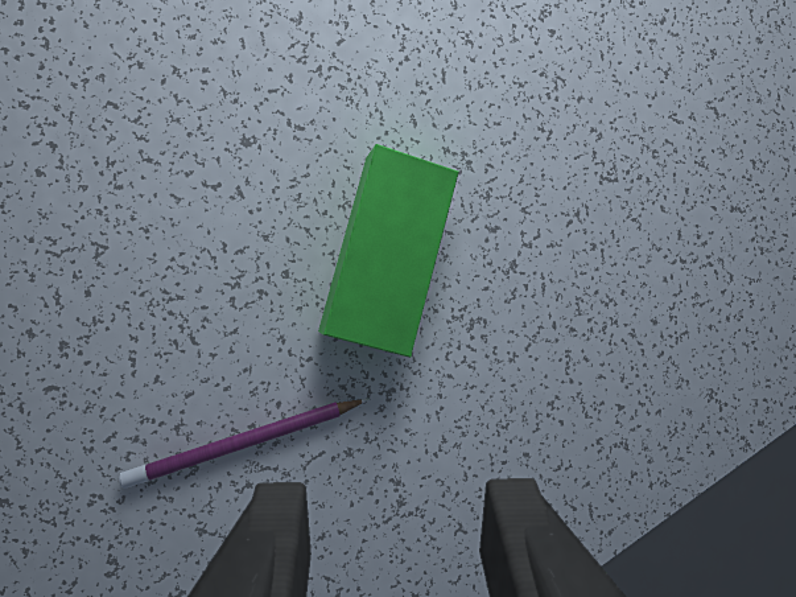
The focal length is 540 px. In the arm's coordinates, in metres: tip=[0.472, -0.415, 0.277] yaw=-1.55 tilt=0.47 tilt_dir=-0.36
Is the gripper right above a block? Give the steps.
Block: pixel (388, 251)
Going straight down, the gripper lands at: (311, 372)
Offset right in the picture ≈ 0.037 m
Offset up in the picture ≈ 0.064 m
Picture right, in the arm's axes = (cos(yaw), sin(yaw)) = (cos(-1.55), sin(-1.55)) = (0.021, -1.000)
Picture up, in the arm's axes = (-sin(yaw), cos(yaw)) = (1.000, 0.021)
Move = offset right × picture right + offset up × picture up = 0.037 × (0.021, -1.000) + 0.064 × (1.000, 0.021) = (0.065, -0.036) m
New position = tip + move = (0.472, -0.415) + (0.065, -0.036) = (0.537, -0.451) m
Distance to move = √(0.065² + (-0.036)²) = 0.074 m
Lined up (within 0.02 m)? 0.074 ≥ 0.02, so no
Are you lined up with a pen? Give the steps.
Pen: pixel (235, 443)
Going straight down, the gripper lands at: (311, 372)
Offset right in the picture ≈ -0.040 m
Offset up in the picture ≈ -0.033 m
Picture right, in the arm's axes = (cos(yaw), sin(yaw)) = (cos(-1.55), sin(-1.55)) = (0.021, -1.000)
Picture up, in the arm's axes = (-sin(yaw), cos(yaw)) = (1.000, 0.021)
Move = offset right × picture right + offset up × picture up = -0.040 × (0.021, -1.000) + (-0.033) × (1.000, 0.021) = (-0.034, 0.039) m
New position = tip + move = (0.472, -0.415) + (-0.034, 0.039) = (0.438, -0.376) m
Distance to move = √((-0.034)² + 0.039²) = 0.052 m
Lined up (within 0.02 m)? 0.052 ≥ 0.02, so no
